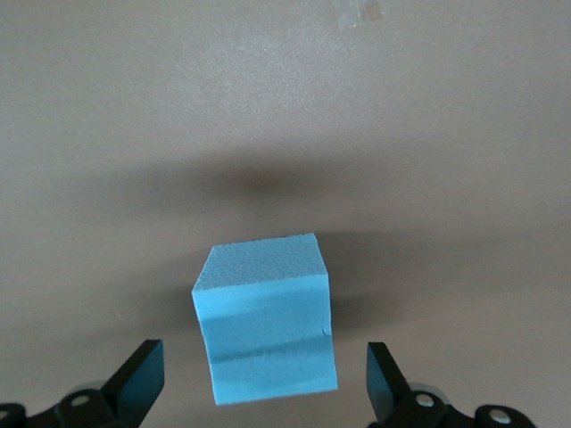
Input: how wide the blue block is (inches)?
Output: A gripper closing on the blue block needs an opening of about 2.3 inches.
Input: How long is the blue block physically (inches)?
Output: From one end to the other, the blue block is roughly 3.3 inches.
